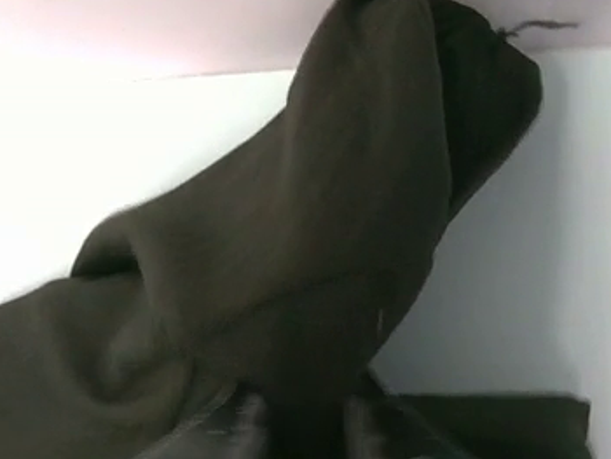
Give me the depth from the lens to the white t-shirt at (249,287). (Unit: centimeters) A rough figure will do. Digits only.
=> can't see any white t-shirt
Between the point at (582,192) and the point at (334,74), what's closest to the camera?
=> point at (334,74)
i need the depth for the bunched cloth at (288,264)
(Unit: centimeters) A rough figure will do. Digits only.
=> 14
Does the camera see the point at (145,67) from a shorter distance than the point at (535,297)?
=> no
